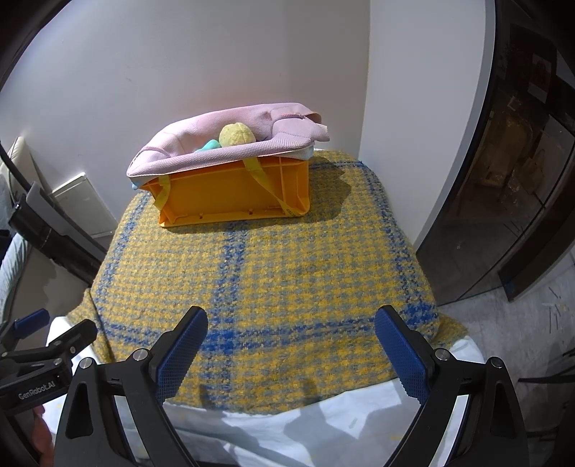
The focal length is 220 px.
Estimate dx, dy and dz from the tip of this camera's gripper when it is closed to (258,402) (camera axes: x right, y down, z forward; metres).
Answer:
(-0.037, 0.144, 0.079)

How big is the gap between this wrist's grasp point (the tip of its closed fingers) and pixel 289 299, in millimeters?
164

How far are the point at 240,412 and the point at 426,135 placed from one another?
0.45 meters

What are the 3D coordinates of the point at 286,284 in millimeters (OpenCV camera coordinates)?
(-4, 53, 304)

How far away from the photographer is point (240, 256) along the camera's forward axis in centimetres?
33.8

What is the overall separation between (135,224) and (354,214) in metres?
0.45

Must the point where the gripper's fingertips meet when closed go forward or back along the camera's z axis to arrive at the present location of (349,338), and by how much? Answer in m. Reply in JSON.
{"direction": "forward", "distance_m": 0.120}

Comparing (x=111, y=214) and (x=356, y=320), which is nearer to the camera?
(x=356, y=320)

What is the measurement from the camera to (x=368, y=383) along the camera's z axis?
0.685 ft

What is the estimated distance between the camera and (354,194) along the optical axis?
40.4 centimetres

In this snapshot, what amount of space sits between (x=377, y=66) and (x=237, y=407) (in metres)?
0.64

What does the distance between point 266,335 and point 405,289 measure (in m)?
0.20

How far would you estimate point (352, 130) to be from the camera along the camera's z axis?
1.693 feet

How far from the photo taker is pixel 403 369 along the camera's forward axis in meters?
0.07

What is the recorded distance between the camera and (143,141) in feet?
1.56

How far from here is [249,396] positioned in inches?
8.35

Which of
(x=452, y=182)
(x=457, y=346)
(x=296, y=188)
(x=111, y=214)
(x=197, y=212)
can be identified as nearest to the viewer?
(x=457, y=346)

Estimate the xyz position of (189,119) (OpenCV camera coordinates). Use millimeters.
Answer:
(-212, -269, 379)

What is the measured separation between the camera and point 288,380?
222 millimetres

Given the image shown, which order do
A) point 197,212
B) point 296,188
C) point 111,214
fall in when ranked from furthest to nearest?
point 111,214 → point 197,212 → point 296,188

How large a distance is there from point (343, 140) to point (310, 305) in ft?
1.51

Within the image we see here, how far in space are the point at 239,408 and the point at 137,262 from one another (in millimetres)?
307

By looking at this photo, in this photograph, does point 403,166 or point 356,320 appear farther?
point 403,166

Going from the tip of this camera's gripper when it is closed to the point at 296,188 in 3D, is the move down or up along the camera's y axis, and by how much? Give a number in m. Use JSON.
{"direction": "up", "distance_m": 0.127}

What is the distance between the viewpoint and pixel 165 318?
27.6cm

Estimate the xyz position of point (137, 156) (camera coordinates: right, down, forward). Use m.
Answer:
(-0.274, -0.161, 0.307)
